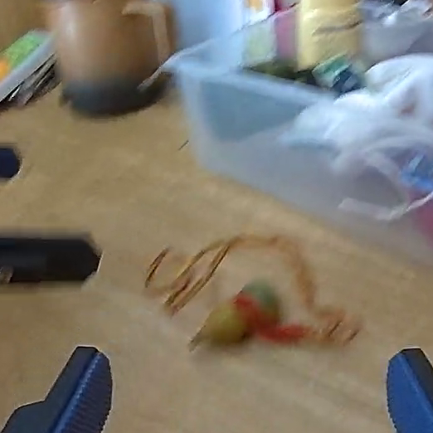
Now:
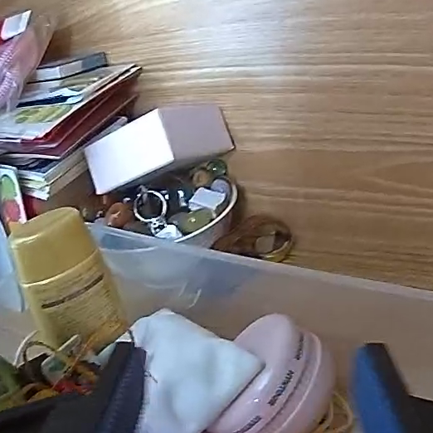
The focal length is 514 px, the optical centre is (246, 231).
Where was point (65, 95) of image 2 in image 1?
out of view
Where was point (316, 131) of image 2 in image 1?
out of view
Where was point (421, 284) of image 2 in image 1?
out of view
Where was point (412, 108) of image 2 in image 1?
out of view
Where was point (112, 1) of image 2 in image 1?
out of view
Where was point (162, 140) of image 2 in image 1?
out of view
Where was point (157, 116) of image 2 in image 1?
out of view
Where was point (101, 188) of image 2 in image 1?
out of view
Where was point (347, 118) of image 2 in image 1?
out of view
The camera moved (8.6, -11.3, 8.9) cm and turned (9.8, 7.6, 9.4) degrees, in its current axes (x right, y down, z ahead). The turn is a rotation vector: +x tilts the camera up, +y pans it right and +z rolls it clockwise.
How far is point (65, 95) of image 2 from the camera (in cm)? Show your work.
In image 1: out of view, so can't triangulate
Depth by eye ≈ 32.4 cm
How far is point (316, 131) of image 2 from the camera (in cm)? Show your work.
In image 1: out of view, so can't triangulate
Depth by eye ≈ 33.5 cm
